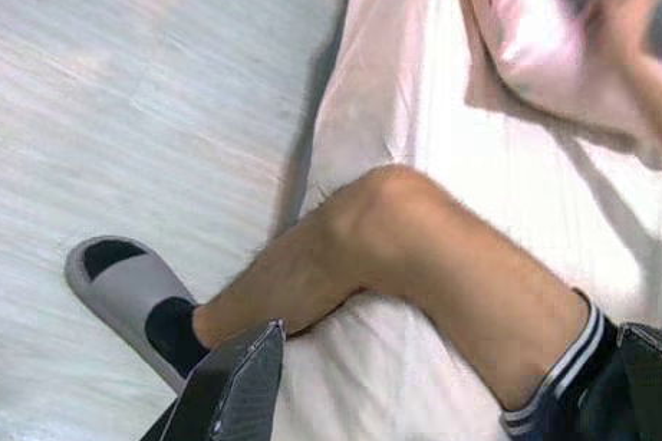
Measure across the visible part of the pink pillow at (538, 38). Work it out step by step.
Real size ≈ 9.7 cm
Edge pixels: (494, 61), (579, 19)
Size in the image = √((579 − 494)² + (61 − 19)²) = 95 px
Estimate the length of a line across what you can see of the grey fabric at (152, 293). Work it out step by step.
Real size ≈ 8.7 cm
Edge pixels: (117, 331), (173, 272)
Size in the image = √((173 − 117)² + (331 − 272)²) = 81 px
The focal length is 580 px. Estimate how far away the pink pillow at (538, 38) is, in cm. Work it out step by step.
Distance from the camera = focal length × real size ÷ size in the image = 580 × 9.7 ÷ 95 = 59.2 cm
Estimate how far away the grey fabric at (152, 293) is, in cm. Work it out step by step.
Distance from the camera = focal length × real size ÷ size in the image = 580 × 8.7 ÷ 81 = 62.3 cm
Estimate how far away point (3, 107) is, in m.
0.739
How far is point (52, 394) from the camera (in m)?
0.638
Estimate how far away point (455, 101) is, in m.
0.605
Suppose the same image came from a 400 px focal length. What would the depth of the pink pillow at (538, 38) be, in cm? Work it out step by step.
Distance from the camera = focal length × real size ÷ size in the image = 400 × 9.7 ÷ 95 = 40.8 cm
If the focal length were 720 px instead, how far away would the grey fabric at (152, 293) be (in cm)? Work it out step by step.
Distance from the camera = focal length × real size ÷ size in the image = 720 × 8.7 ÷ 81 = 77.3 cm
